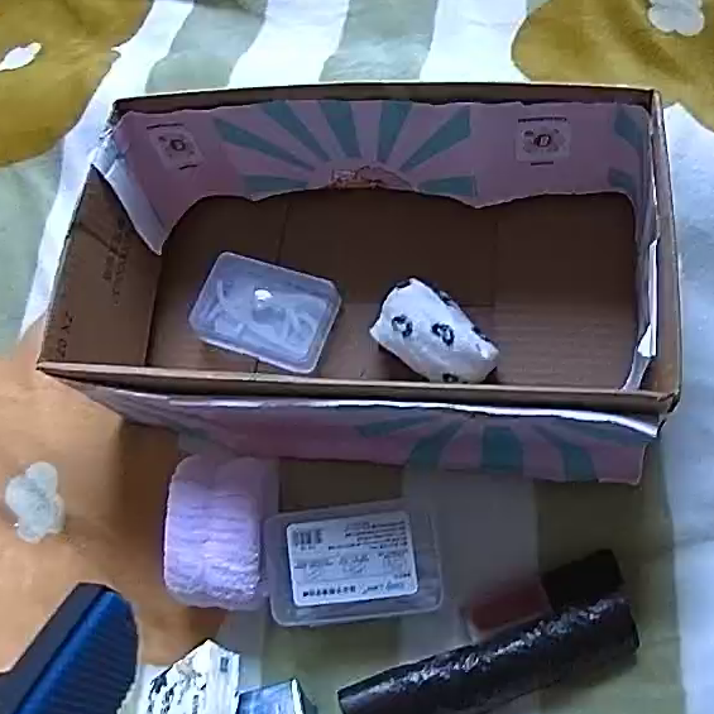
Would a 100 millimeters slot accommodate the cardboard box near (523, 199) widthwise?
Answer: Nope.
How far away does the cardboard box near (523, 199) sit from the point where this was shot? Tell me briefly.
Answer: Along the camera's viewing axis, the cardboard box near (523, 199) is 46.5 centimeters out.
